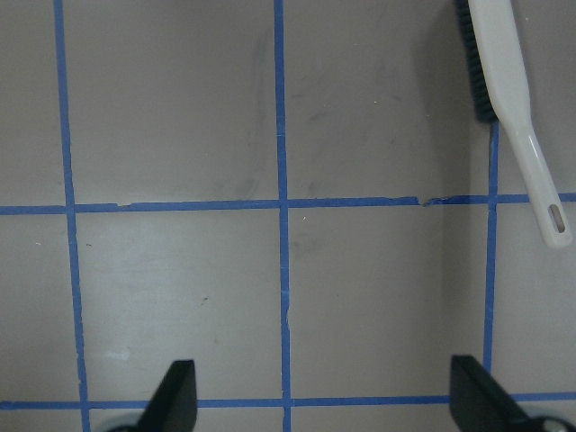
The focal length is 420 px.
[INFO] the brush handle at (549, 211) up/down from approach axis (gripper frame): Up: 4.1 cm
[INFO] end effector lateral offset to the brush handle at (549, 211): Right: 23.4 cm
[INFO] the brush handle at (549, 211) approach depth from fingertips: 23.8 cm
